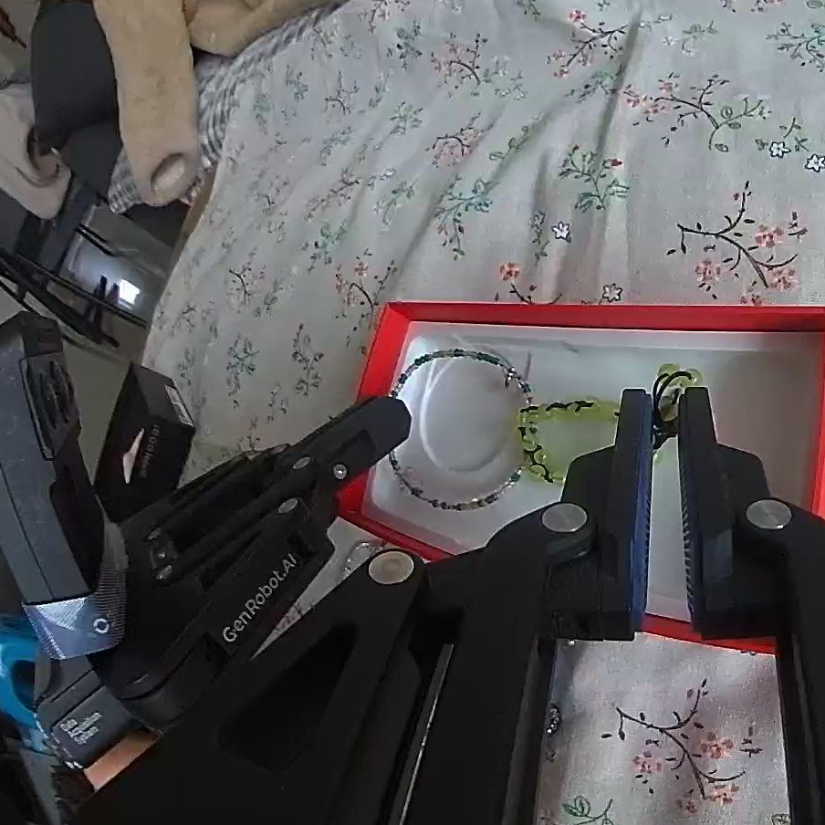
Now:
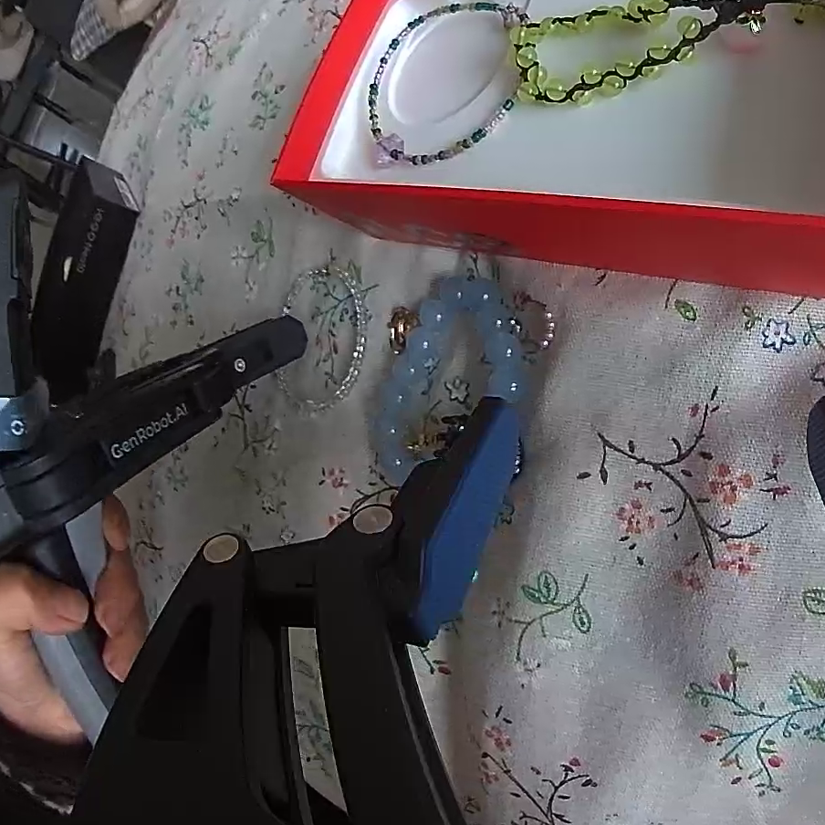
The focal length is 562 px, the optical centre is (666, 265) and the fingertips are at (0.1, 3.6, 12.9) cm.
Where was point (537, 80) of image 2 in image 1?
[541, 462]
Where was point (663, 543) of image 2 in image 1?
[668, 780]
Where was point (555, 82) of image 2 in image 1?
[555, 464]
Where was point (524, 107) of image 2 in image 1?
[530, 479]
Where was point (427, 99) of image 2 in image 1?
[449, 446]
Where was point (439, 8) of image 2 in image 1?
[451, 350]
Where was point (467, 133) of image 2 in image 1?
[483, 495]
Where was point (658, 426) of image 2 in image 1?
[663, 703]
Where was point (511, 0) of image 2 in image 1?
[513, 361]
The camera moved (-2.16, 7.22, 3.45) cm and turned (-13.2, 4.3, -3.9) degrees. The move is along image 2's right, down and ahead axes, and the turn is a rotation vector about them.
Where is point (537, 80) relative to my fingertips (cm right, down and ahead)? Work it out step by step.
In image 1: (541, 462)
Lens distortion: too large to triangulate
Estimated depth ≈ 14.9 cm
Right of the camera ≈ -3.6 cm
Down from the camera ≈ -5.2 cm
Offset = (right, down, depth) - fingertips = (-3.6, -5.2, 14.9) - (0.1, 3.6, 12.9) = (-3.7, -8.8, 2.0) cm
Between the fingers? no
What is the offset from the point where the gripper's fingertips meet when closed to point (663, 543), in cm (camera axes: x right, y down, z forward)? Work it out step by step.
In image 1: (668, 780)
Lens distortion: too large to triangulate
Estimated depth ≈ 14.1 cm
Right of the camera ≈ -0.1 cm
Down from the camera ≈ 7.7 cm
Offset = (right, down, depth) - fingertips = (-0.1, 7.7, 14.1) - (0.1, 3.6, 12.9) = (-0.2, 4.1, 1.2) cm
Between the fingers? no
